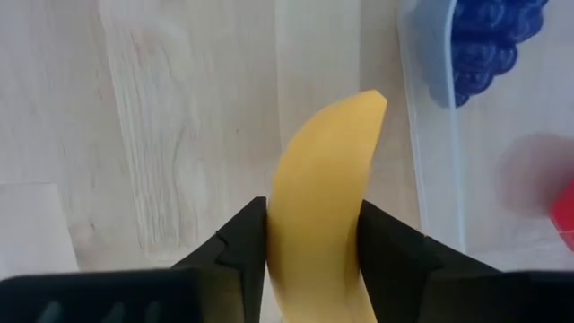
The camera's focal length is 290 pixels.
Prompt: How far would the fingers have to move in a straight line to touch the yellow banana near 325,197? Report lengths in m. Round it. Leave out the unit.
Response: 0.02

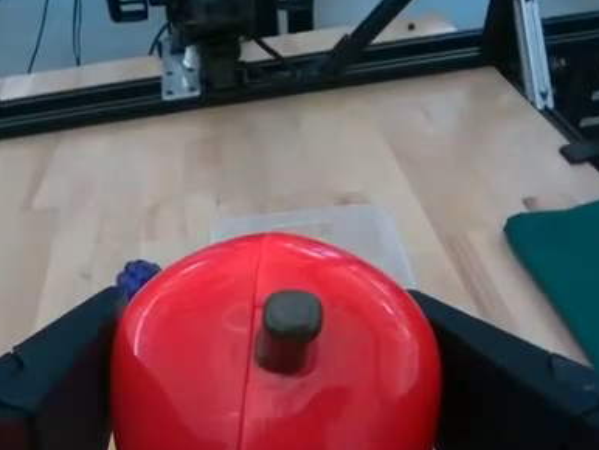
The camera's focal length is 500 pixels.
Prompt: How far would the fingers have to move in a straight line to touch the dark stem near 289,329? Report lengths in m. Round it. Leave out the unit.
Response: 0.05

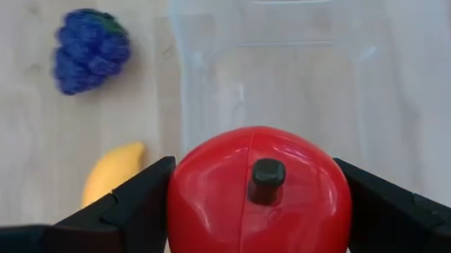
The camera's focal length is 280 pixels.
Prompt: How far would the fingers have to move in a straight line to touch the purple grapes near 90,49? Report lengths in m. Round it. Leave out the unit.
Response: 0.14

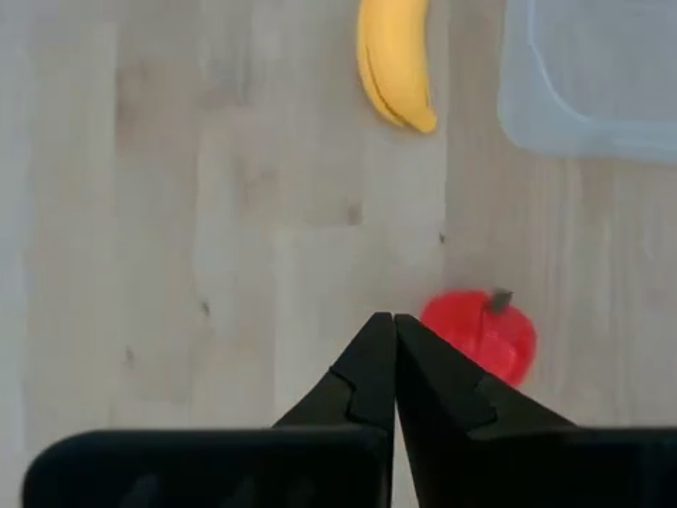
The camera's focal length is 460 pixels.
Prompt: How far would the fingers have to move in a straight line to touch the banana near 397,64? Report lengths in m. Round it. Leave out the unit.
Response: 0.15

